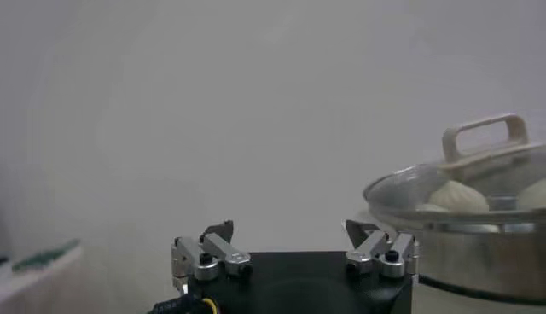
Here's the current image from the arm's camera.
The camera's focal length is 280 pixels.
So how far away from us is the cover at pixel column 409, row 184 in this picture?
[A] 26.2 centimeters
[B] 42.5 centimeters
B
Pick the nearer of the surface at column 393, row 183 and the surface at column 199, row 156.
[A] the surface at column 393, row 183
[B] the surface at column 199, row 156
A
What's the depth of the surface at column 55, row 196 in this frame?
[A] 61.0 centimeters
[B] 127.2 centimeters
A
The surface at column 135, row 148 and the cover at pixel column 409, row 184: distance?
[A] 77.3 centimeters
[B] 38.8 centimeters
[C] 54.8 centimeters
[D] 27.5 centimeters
C
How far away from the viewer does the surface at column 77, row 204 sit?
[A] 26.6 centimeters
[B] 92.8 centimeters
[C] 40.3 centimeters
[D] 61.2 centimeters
D
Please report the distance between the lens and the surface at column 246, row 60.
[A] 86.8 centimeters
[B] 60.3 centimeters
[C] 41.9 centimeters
B
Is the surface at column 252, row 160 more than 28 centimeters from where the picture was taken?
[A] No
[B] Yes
B
